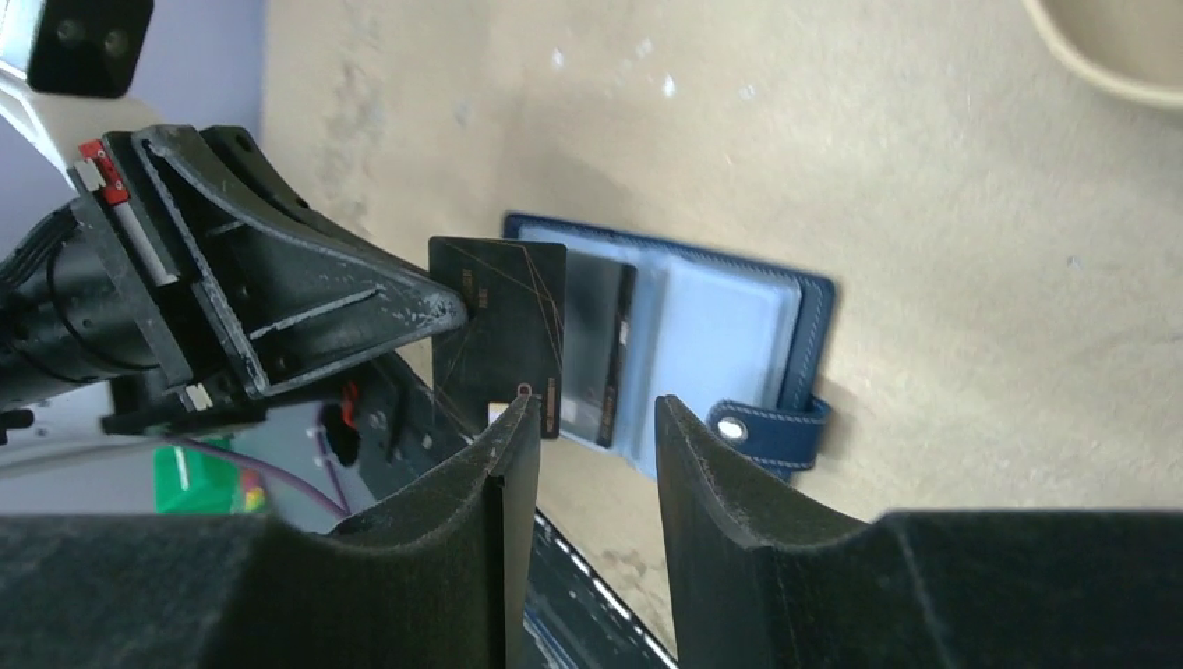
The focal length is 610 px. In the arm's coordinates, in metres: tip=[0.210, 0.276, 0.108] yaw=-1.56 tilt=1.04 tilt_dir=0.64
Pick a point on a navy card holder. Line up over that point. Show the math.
Navy card holder: at (724, 314)
Spot straight below the gripper: (778, 365)
Error right in the picture: about -0.022 m
Error up in the picture: about 0.016 m
Picture right, in the arm's axes = (cos(yaw), sin(yaw)) = (cos(-1.56), sin(-1.56)) = (0.011, -1.000)
Picture up, in the arm's axes = (-sin(yaw), cos(yaw)) = (1.000, 0.011)
Move = error right * picture right + error up * picture up = -0.022 * (0.011, -1.000) + 0.016 * (1.000, 0.011) = (0.016, 0.022) m
Target = tip + move = (0.210, 0.276) + (0.016, 0.022) = (0.226, 0.298) m
Distance to move = sqrt(0.016^2 + 0.022^2) = 0.027 m
Lined up already (within 0.02 m)? 0.027 >= 0.02, so no
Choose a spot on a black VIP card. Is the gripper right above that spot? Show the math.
Black VIP card: at (498, 356)
Spot straight below the gripper: (778, 365)
Error right in the picture: about -0.096 m
Error up in the picture: about -0.002 m
Picture right, in the arm's axes = (cos(yaw), sin(yaw)) = (cos(-1.56), sin(-1.56)) = (0.011, -1.000)
Picture up, in the arm's axes = (-sin(yaw), cos(yaw)) = (1.000, 0.011)
Move = error right * picture right + error up * picture up = -0.096 * (0.011, -1.000) + (-0.002) * (1.000, 0.011) = (-0.003, 0.096) m
Target = tip + move = (0.210, 0.276) + (-0.003, 0.096) = (0.207, 0.372) m
Distance to move = sqrt((-0.003)^2 + 0.096^2) = 0.096 m
Lined up (within 0.02 m)? 0.096 >= 0.02, so no
